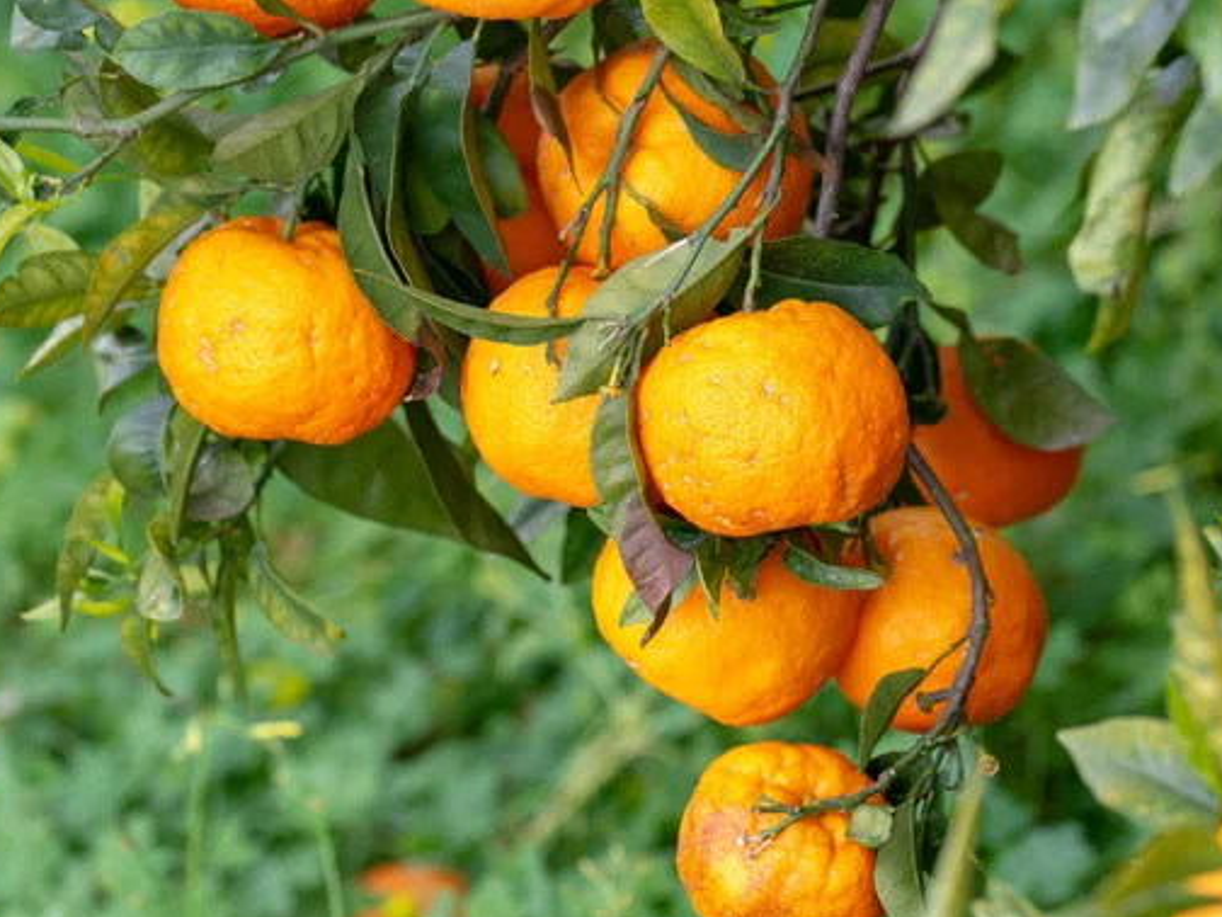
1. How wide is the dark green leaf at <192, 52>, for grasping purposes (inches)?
Around 0.8 in, I'd say.
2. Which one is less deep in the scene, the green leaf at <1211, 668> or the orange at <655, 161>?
That's the green leaf.
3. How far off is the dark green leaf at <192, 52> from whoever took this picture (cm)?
Approximately 68.0 cm.
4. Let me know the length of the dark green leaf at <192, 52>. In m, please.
Roughly 0.046 m at its longest.
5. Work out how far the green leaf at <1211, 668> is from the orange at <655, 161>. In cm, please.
approx 24.7 cm
